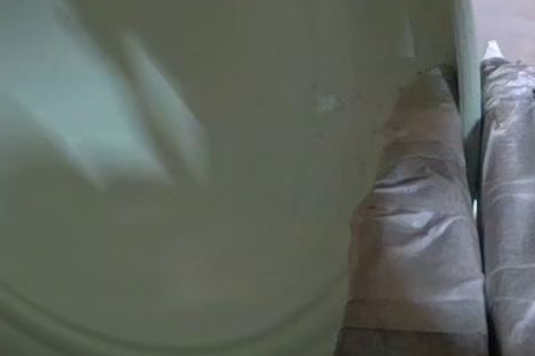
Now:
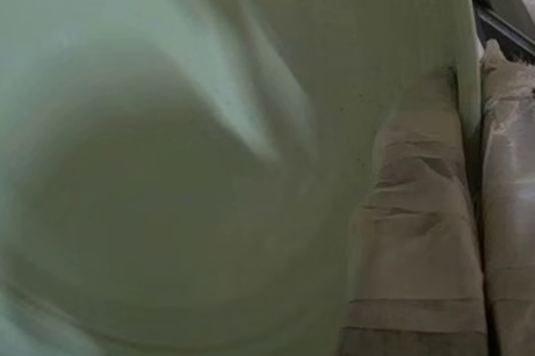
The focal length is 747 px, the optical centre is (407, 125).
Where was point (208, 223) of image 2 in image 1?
out of view
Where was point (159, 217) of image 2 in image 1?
out of view
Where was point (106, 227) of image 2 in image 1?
out of view
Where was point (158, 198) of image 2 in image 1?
out of view
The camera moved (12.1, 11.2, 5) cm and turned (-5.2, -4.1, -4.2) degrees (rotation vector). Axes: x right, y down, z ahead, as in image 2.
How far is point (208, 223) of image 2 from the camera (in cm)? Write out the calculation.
In image 1: out of view, so can't triangulate
Estimated depth ≈ 18.2 cm
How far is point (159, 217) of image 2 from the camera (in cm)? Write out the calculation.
In image 1: out of view, so can't triangulate
Estimated depth ≈ 18.6 cm
